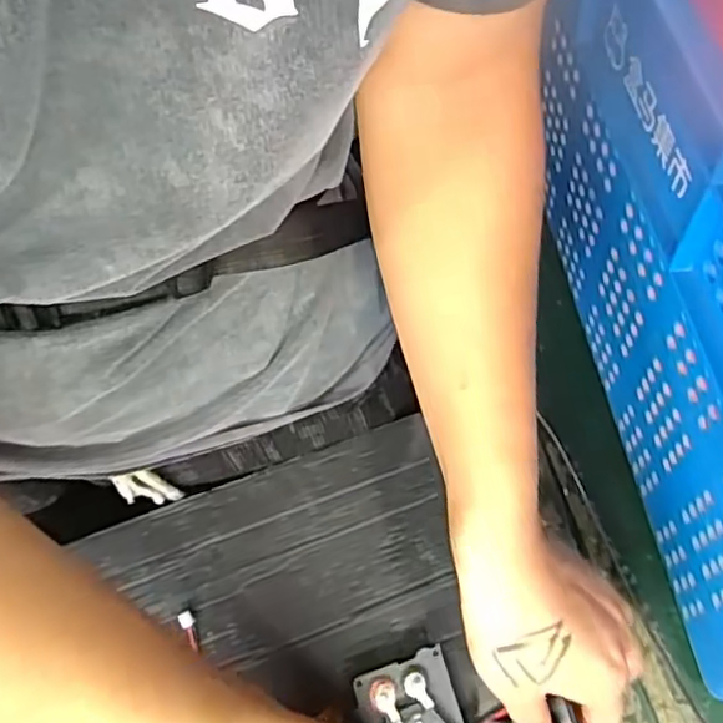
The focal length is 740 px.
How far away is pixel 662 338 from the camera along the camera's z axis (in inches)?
14.84

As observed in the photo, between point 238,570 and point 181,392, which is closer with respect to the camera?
point 181,392

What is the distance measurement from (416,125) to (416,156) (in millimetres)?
14

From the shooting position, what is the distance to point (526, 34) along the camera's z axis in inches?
11.57

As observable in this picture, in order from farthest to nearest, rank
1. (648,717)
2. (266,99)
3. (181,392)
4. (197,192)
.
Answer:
(648,717) → (181,392) → (197,192) → (266,99)

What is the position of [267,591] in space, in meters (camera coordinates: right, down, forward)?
(-0.058, 0.145, 0.501)

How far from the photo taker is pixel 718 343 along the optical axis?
0.306m

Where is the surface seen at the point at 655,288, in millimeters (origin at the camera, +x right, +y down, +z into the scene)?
(156, -39, 375)

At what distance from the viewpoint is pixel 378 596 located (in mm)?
492

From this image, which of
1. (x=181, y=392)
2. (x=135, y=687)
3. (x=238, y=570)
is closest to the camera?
(x=135, y=687)

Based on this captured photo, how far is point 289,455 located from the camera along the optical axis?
52.1 centimetres

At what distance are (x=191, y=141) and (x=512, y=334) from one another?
0.174 m

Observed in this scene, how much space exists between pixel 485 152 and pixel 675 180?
87 mm

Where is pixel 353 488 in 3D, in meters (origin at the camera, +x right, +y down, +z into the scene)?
(-0.004, 0.084, 0.519)

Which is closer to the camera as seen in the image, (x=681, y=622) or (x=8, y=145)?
(x=8, y=145)

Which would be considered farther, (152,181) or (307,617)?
(307,617)

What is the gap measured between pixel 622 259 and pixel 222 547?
0.317 meters

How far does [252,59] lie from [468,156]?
0.139 m

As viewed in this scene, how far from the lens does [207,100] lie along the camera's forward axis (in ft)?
0.732

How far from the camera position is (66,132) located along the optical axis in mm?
250

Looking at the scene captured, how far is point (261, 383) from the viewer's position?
1.308 feet

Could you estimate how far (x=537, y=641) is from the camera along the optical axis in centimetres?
35.7

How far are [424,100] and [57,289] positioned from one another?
0.542 ft
